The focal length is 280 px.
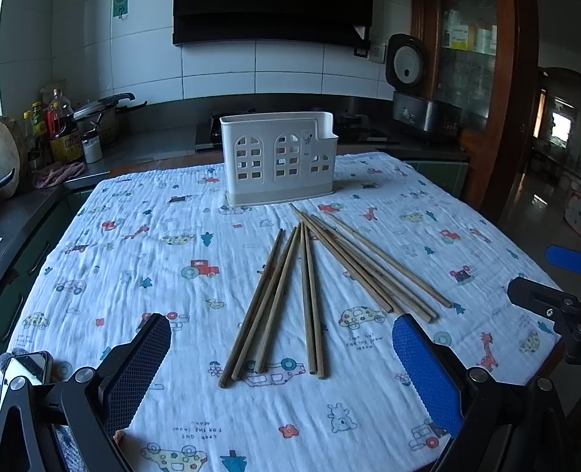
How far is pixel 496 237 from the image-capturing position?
402 millimetres

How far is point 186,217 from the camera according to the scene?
419mm

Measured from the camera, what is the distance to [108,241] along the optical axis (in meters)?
0.359

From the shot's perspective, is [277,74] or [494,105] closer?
[494,105]

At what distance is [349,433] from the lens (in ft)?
0.547

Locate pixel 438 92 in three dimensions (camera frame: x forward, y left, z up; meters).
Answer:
(1.159, -0.786, 0.754)

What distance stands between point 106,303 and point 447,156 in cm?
119.2

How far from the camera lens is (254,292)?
0.935 ft

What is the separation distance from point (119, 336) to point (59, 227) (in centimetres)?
62.5

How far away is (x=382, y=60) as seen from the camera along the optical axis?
1.181m

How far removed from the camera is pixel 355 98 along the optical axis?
1.254m

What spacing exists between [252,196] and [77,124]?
0.876m

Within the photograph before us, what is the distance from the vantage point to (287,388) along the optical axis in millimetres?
201

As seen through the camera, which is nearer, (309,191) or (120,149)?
(309,191)

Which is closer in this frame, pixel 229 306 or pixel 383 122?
pixel 229 306

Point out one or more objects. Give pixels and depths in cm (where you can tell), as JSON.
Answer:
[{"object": "white perforated utensil holder", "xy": [279, 157], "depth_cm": 42.3}, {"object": "cartoon-print cloth", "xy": [172, 263], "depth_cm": 32.4}, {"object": "phone", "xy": [26, 368]}]

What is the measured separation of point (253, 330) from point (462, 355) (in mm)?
211

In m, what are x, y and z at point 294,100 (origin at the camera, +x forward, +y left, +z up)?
(1.184, -0.023, 0.633)
